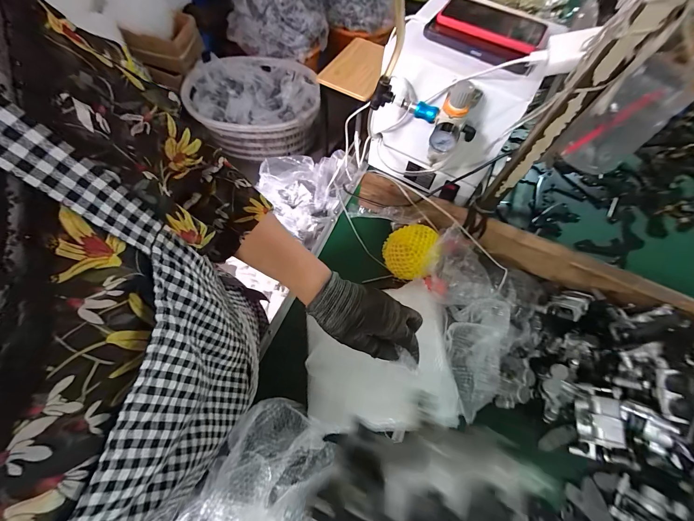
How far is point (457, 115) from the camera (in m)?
0.427
